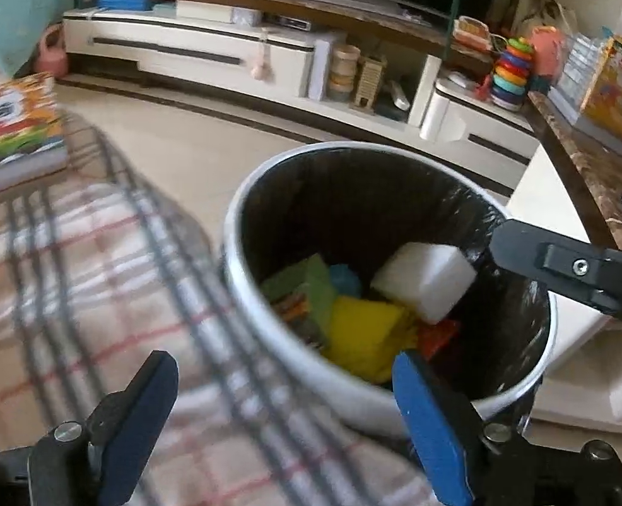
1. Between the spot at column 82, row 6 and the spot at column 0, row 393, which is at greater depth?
the spot at column 82, row 6
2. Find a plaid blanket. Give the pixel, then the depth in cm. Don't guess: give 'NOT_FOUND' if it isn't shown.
column 187, row 472, 13 cm
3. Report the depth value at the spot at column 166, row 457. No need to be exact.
~13 cm
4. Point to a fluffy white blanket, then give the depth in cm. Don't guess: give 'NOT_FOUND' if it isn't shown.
NOT_FOUND
